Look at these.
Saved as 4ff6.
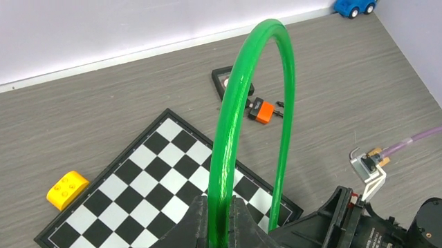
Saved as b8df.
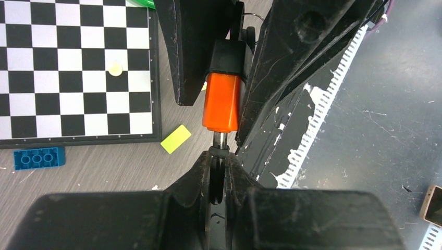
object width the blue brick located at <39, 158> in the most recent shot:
3.2 cm
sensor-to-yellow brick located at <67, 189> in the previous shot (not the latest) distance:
47.7 cm
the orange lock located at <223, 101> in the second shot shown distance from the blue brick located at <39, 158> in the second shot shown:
39.8 cm
